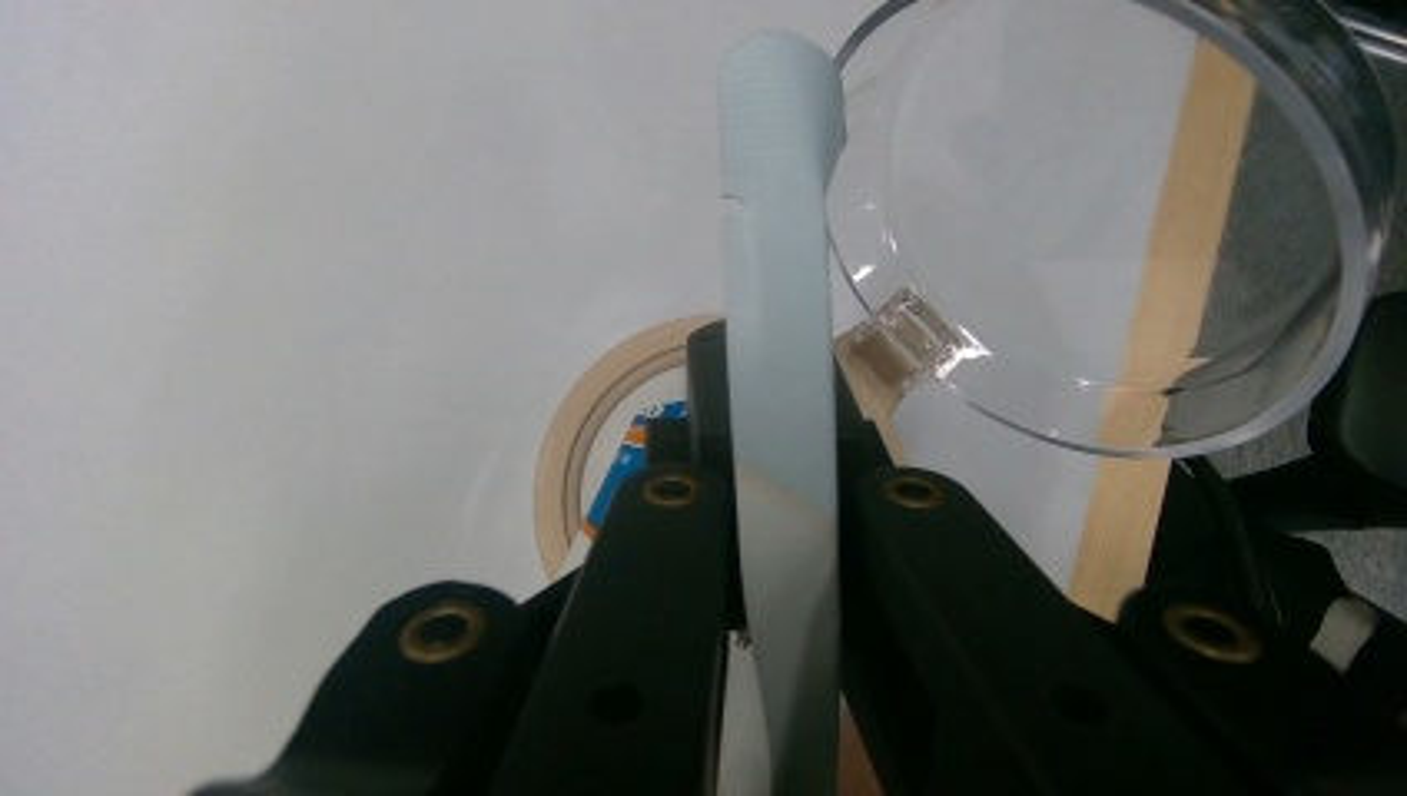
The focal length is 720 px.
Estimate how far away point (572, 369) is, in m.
0.247
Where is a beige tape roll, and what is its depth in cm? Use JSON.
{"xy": [582, 452], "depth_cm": 15.0}
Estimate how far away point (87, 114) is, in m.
0.253
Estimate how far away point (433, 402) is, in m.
0.243
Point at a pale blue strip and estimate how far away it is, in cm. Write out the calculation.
Pixel: (781, 233)
Opposite edges: (731, 412), (834, 412)
Size in pixels = 834 - 731 = 103 px
Physical size ~ 1.1 cm
Depth = focal length * physical size / size in pixels = 720 * 1.1 / 103 = 7.7 cm
